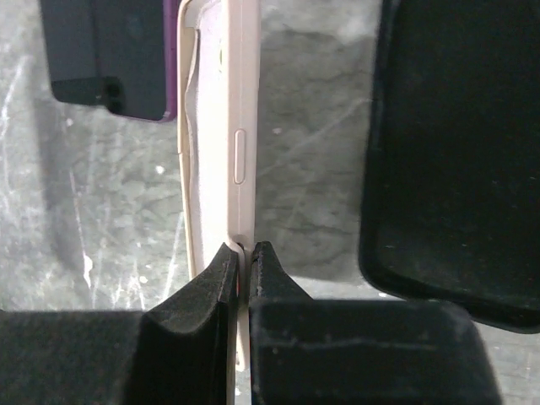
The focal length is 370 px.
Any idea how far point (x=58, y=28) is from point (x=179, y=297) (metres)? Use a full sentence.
The estimated distance from point (x=179, y=297) to point (x=58, y=28) is 0.269 m.

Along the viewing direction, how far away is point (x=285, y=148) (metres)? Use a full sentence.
The range from the camera to point (x=285, y=148) is 0.187 m.

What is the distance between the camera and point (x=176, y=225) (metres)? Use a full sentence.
The image puts point (x=176, y=225) at a depth of 0.248 m.

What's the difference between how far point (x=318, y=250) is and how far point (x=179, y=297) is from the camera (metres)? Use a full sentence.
Measured from the camera, point (x=318, y=250) sits behind point (x=179, y=297) by 0.104 m.

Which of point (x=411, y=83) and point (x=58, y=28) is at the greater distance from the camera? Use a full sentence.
As for point (x=411, y=83) and point (x=58, y=28), the farther away is point (x=58, y=28).

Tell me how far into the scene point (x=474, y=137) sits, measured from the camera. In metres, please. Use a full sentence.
The estimated depth of point (x=474, y=137) from the camera is 0.134 m.

